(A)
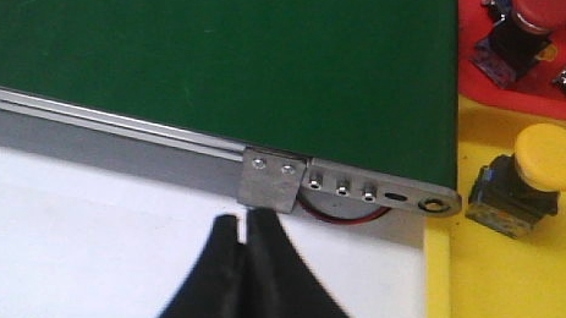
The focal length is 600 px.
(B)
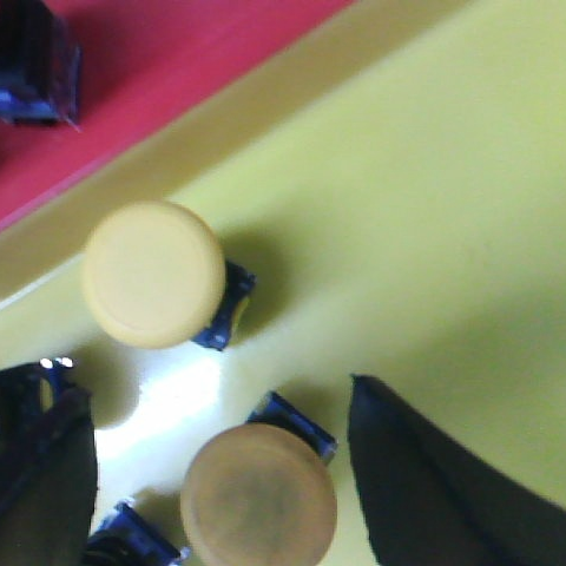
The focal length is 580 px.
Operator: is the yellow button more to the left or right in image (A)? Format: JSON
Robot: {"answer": "right"}
